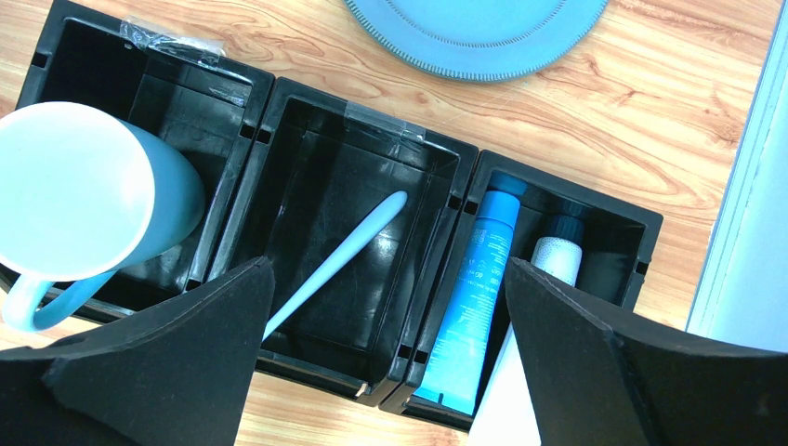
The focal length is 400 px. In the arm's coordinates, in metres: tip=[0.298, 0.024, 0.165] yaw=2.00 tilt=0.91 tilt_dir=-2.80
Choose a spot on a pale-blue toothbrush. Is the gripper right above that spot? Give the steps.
Pale-blue toothbrush: at (344, 253)
Spot straight below the gripper: (362, 251)
Error right in the picture ≈ -0.013 m
Error up in the picture ≈ 0.000 m
Picture right, in the arm's axes = (cos(yaw), sin(yaw)) = (cos(2.00), sin(2.00)) = (-0.416, 0.909)
Picture up, in the arm's axes = (-sin(yaw), cos(yaw)) = (-0.909, -0.416)
Move = error right × picture right + error up × picture up = -0.013 × (-0.416, 0.909) + 0.000 × (-0.909, -0.416) = (0.005, -0.012) m
New position = tip + move = (0.298, 0.024) + (0.005, -0.012) = (0.303, 0.012) m
Length of the move = √(0.005² + (-0.012)²) = 0.013 m
Lined up (within 0.02 m)? 0.013 < 0.02, so yes
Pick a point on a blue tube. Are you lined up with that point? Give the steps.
Blue tube: at (474, 297)
Spot straight below the gripper: (362, 251)
Error right in the picture ≈ 0.072 m
Error up in the picture ≈ -0.030 m
Picture right, in the arm's axes = (cos(yaw), sin(yaw)) = (cos(2.00), sin(2.00)) = (-0.416, 0.909)
Picture up, in the arm's axes = (-sin(yaw), cos(yaw)) = (-0.909, -0.416)
Move = error right × picture right + error up × picture up = 0.072 × (-0.416, 0.909) + (-0.030) × (-0.909, -0.416) = (-0.003, 0.078) m
New position = tip + move = (0.298, 0.024) + (-0.003, 0.078) = (0.295, 0.102) m
Length of the move = √((-0.003)² + 0.078²) = 0.078 m
Lined up (within 0.02 m)? 0.078 ≥ 0.02, so no
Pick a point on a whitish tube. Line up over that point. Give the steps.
Whitish tube: at (556, 258)
Spot straight below the gripper: (362, 251)
Error right in the picture ≈ 0.134 m
Error up in the picture ≈ -0.005 m
Picture right, in the arm's axes = (cos(yaw), sin(yaw)) = (cos(2.00), sin(2.00)) = (-0.416, 0.909)
Picture up, in the arm's axes = (-sin(yaw), cos(yaw)) = (-0.909, -0.416)
Move = error right × picture right + error up × picture up = 0.134 × (-0.416, 0.909) + (-0.005) × (-0.909, -0.416) = (-0.051, 0.124) m
New position = tip + move = (0.298, 0.024) + (-0.051, 0.124) = (0.247, 0.148) m
Length of the move = √((-0.051)² + 0.124²) = 0.134 m
Lined up before moving (within 0.02 m)? 0.134 ≥ 0.02, so no
